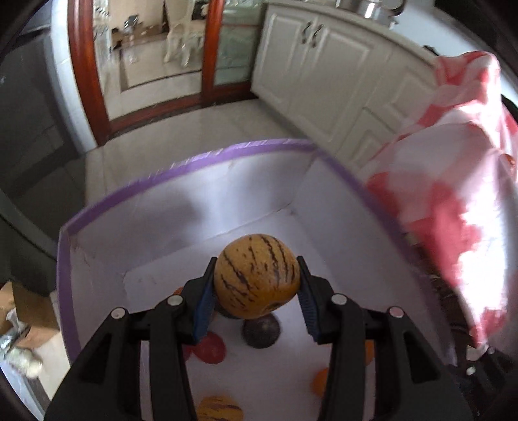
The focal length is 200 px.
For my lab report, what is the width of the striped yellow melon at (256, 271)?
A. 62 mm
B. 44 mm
B. 44 mm
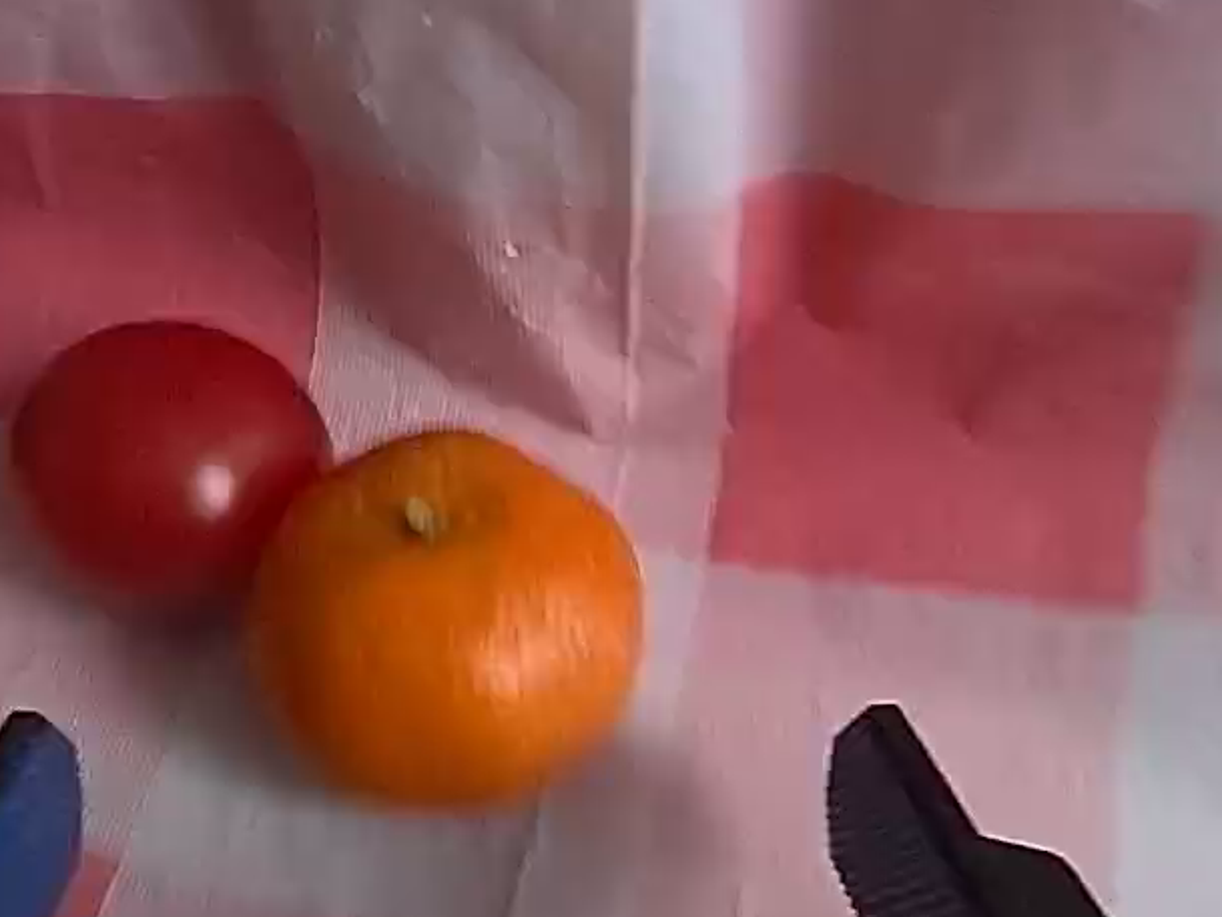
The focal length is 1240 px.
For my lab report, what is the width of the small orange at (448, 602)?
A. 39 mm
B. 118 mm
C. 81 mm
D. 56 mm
A. 39 mm
